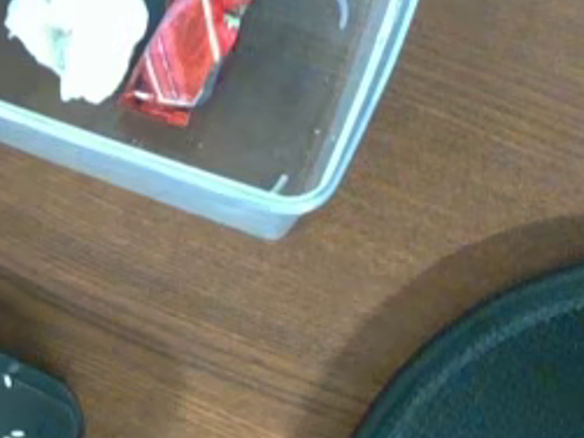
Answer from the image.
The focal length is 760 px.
Please report the distance between the lens and the spot at (166,248). In meters, please.
0.374 m

Report the depth value at the spot at (212,331). In meters, please.
0.365 m

Need depth of the spot at (198,390) from the camera. In meters, please.
0.356 m

what is distance of the spot at (138,1) to the camera
In meters, please.
0.376 m

distance the spot at (138,1) and the spot at (87,278)
In meters, please.
0.142 m

distance the spot at (194,420) and the spot at (212,331)
In meters, please.
0.042 m

At what distance from the camera does the spot at (87,278) appear (meters)?
0.366 m

Tell me if the spot at (194,420) is nearer to the camera than 0.5 m. Write 1 for yes and 0 for no.
1

